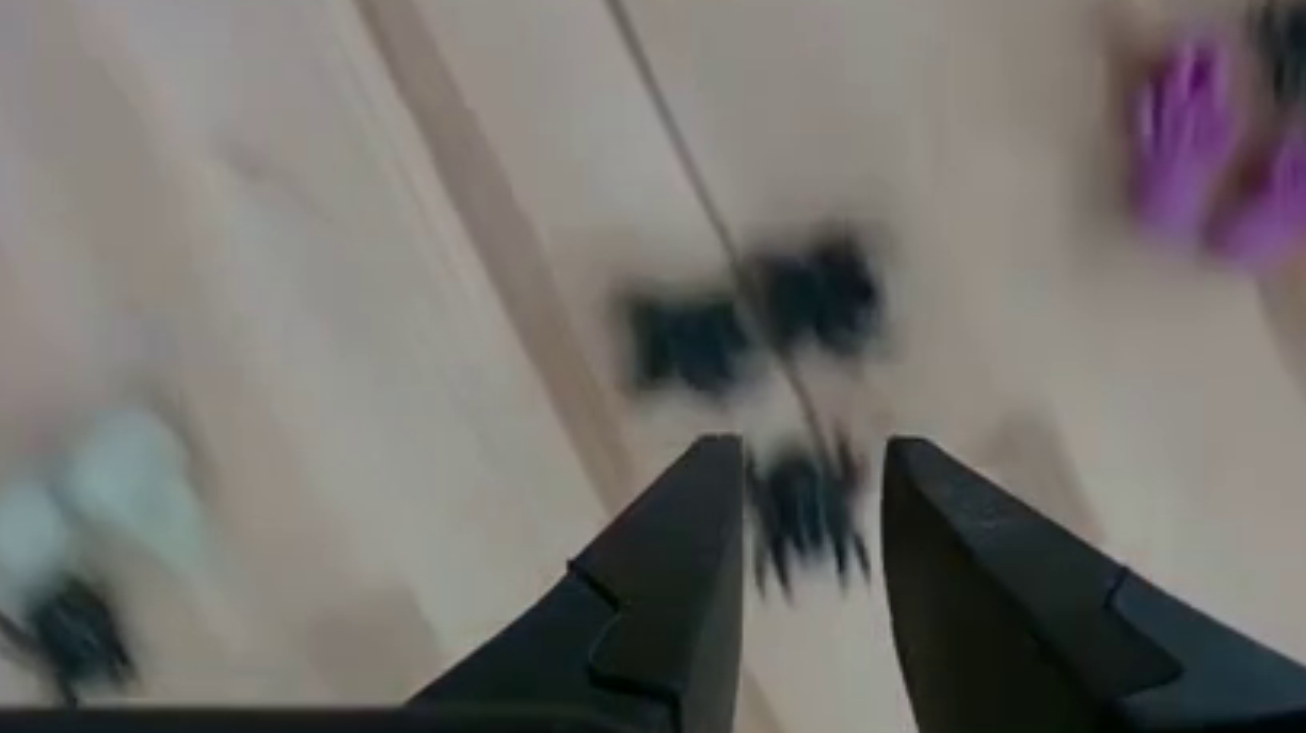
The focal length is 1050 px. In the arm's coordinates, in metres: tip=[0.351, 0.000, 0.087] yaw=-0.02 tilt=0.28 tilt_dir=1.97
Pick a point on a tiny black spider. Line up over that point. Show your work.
Tiny black spider: at (817, 289)
Going straight down, the gripper lands at: (850, 370)
Error right in the picture: about -0.006 m
Error up in the picture: about 0.016 m
Picture right, in the arm's axes = (cos(yaw), sin(yaw)) = (cos(-0.02), sin(-0.02)) = (1.000, -0.020)
Picture up, in the arm's axes = (-sin(yaw), cos(yaw)) = (0.020, 1.000)
Move = error right * picture right + error up * picture up = -0.006 * (1.000, -0.020) + 0.016 * (0.020, 1.000) = (-0.006, 0.016) m
Target = tip + move = (0.351, 0.000) + (-0.006, 0.016) = (0.345, 0.016) m
Length of the move = sqrt((-0.006)^2 + 0.016^2) = 0.017 m
Already lined up (within 0.02 m)? 0.017 < 0.02, so yes
